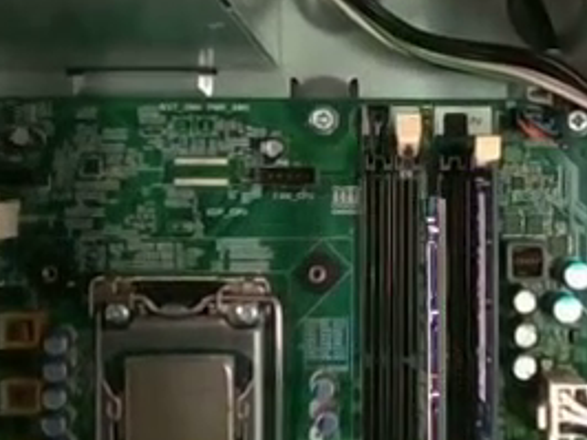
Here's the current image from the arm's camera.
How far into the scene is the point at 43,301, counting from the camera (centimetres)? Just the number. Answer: 25.5
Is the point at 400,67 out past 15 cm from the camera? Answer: Yes.
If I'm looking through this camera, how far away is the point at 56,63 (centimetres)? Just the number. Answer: 24.7
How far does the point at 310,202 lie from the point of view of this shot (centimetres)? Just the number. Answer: 24.9
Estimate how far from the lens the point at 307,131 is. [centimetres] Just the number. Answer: 24.8
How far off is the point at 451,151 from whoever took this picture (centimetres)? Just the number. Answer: 23.5
